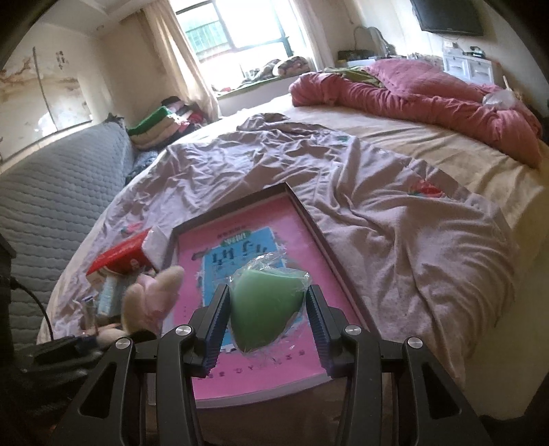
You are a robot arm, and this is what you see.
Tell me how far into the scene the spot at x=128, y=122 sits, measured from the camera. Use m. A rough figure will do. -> 1.84
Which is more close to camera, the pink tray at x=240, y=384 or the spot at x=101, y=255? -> pink tray at x=240, y=384
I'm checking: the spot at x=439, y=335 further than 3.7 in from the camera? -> Yes
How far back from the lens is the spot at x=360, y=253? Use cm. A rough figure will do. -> 22
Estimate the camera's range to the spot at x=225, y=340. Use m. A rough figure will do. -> 0.20
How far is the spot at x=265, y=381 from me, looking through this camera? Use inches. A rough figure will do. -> 6
